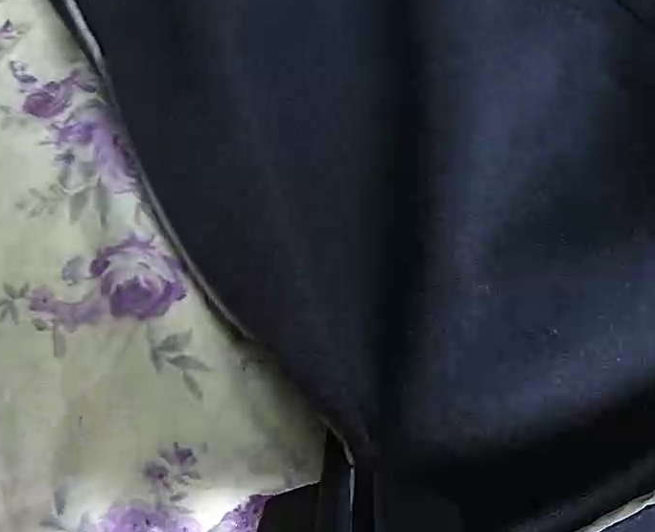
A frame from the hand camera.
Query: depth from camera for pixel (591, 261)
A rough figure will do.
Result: 13 cm
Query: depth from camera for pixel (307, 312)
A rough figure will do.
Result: 12 cm
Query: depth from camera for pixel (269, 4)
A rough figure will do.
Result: 15 cm
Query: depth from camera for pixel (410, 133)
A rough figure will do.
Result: 14 cm
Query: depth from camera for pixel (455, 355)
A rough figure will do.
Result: 12 cm
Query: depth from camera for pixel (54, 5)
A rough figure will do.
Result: 17 cm
